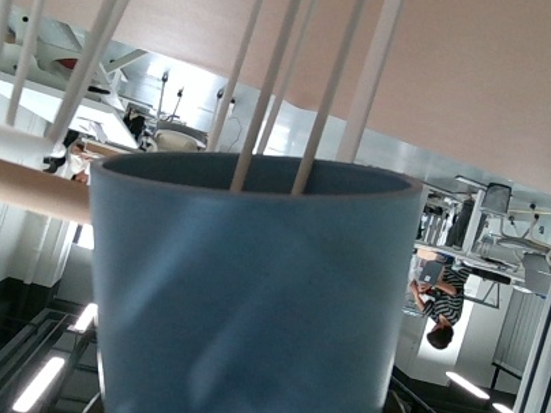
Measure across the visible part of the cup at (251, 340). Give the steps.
Real size: about 6.6 cm
Endpoints: (98, 340), (394, 340)
Size in pixels = 394 - 98 = 296 px
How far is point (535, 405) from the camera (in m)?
0.78
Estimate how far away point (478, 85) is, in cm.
42.1
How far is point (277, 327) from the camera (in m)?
0.10
